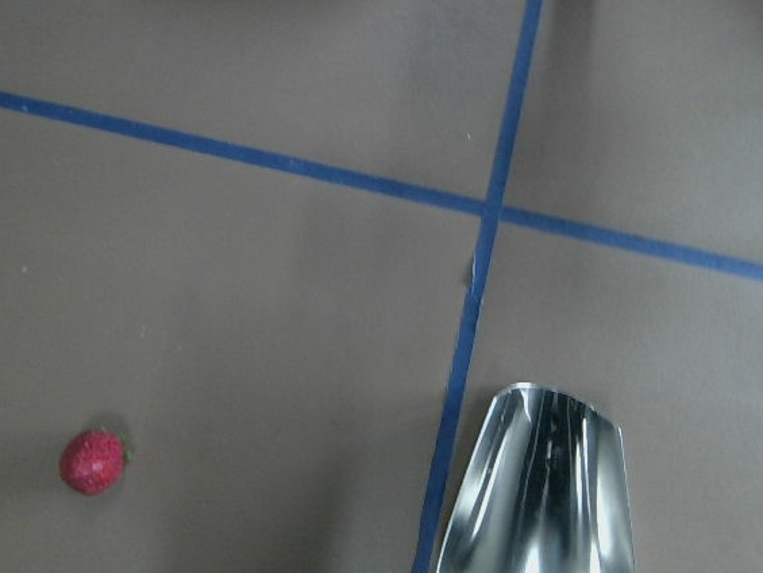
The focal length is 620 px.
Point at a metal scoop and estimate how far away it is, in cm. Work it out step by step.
Pixel: (543, 504)
Opposite edges: (463, 478), (624, 478)
Size in the image = 624 - 463 = 161 px
Actual size: about 8.9 cm
Depth = focal length * actual size / size in the image = 620 * 8.9 / 161 = 34.3 cm
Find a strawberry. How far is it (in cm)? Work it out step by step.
Pixel: (93, 458)
Opposite edges: (68, 444), (118, 478)
Size in the image = sqrt((118 - 68)^2 + (478 - 444)^2) = 60 px
Actual size: about 3.1 cm
Depth = focal length * actual size / size in the image = 620 * 3.1 / 60 = 32.0 cm
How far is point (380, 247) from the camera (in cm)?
36.8
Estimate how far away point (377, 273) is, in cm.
36.5
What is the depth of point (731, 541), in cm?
34.4
